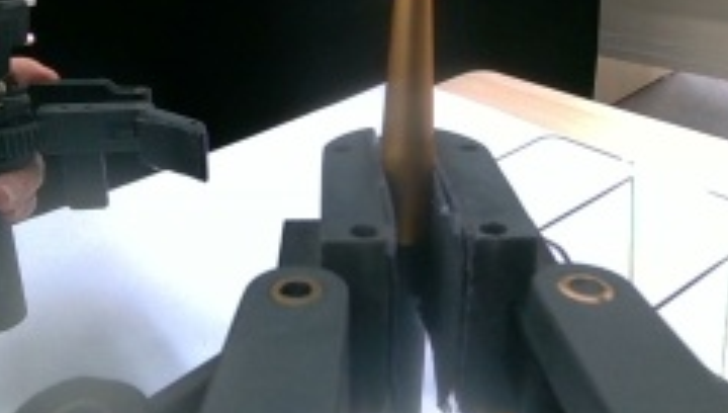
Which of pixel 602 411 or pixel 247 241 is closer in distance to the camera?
pixel 602 411

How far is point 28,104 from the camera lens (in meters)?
0.275

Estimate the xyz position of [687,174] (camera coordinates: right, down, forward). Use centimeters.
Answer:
(22.5, -2.3, 46.7)

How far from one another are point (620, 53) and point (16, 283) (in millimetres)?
1685

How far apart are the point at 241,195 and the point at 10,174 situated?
237 millimetres

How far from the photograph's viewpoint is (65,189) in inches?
12.01

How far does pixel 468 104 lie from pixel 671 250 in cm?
25.3

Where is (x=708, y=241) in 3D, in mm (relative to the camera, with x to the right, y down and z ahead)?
(190, 19, 374)

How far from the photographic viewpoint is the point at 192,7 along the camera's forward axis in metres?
1.297

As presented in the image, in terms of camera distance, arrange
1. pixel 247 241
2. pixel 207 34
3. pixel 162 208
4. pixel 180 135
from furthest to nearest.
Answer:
pixel 207 34 > pixel 162 208 > pixel 247 241 > pixel 180 135

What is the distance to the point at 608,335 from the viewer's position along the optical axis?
2.55 inches

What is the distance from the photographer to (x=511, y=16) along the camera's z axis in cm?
148.9

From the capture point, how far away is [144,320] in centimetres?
39.2

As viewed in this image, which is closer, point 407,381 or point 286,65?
point 407,381

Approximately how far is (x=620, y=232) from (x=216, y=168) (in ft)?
1.066

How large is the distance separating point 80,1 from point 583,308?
50.90 inches

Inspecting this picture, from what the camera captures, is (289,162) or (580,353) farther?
(289,162)

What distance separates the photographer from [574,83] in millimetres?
1442

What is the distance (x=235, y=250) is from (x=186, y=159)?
176 mm

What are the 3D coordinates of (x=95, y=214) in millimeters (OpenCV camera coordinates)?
(-213, 6, 519)

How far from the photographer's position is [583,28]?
1365mm

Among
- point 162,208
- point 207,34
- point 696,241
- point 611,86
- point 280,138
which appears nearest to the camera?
point 696,241

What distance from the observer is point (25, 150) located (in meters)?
0.274
